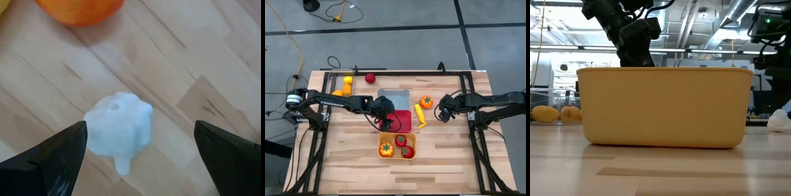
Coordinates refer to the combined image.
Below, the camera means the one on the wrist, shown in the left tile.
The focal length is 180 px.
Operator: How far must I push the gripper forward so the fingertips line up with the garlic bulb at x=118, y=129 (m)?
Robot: Something like 0.022 m.
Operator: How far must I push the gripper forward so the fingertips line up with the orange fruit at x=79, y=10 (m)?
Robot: Something like 0.042 m.
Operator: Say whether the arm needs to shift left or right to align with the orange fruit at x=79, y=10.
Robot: I'd say left.
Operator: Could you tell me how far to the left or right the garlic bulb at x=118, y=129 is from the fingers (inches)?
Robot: Roughly 0.6 in to the left.
